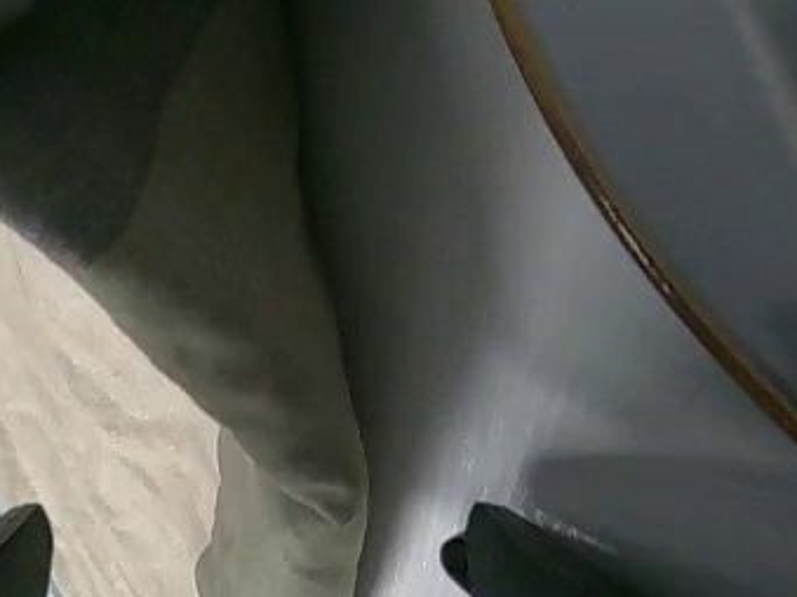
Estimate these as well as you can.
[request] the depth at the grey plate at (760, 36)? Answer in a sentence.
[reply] I'd say 83 millimeters.
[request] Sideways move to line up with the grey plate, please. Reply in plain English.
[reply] 47 millimeters to the right to line up with the grey plate.
